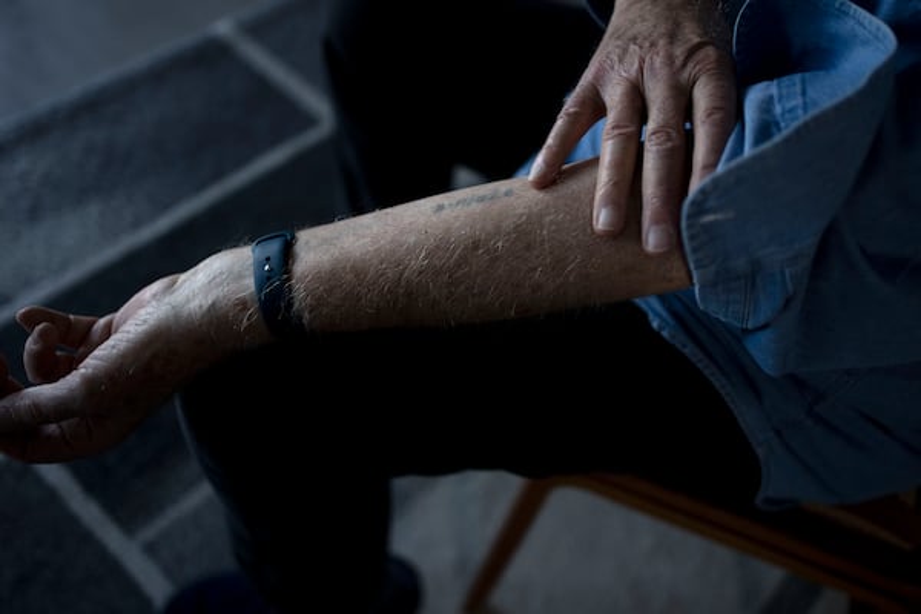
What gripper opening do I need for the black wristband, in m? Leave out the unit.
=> 0.021
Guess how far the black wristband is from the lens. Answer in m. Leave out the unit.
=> 0.779
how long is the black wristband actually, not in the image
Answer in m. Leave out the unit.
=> 0.063
